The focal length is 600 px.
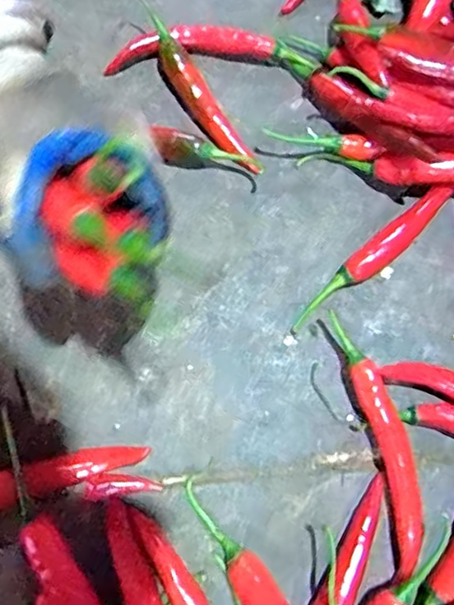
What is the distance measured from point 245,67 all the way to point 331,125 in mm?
77

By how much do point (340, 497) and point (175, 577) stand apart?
0.106 meters

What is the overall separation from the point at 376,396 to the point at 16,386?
0.222 metres

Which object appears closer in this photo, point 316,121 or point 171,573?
point 171,573

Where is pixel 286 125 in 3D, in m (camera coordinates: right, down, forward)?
(0.043, -0.127, 0.420)

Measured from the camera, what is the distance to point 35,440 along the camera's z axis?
368 mm

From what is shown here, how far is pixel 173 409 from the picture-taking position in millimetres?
375

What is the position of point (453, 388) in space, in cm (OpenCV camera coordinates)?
(13.8, 5.2, 36.5)

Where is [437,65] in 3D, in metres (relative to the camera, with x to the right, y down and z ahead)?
(0.140, -0.157, 0.387)

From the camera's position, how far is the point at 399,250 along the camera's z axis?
0.394 m

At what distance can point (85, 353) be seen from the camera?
0.382 m

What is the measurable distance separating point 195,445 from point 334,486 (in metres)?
0.088

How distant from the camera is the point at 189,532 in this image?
0.360 metres

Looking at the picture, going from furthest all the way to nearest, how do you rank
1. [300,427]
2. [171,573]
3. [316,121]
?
1. [316,121]
2. [300,427]
3. [171,573]

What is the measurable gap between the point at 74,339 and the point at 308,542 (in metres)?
0.189

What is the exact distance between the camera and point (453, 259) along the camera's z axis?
15.69 inches

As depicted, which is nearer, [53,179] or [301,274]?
[53,179]

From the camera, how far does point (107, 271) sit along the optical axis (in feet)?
0.858

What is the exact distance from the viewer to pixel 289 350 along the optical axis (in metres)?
0.385

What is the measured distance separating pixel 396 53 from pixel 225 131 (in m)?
0.124

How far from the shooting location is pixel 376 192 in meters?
0.407

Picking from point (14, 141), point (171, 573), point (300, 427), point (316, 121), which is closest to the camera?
point (14, 141)
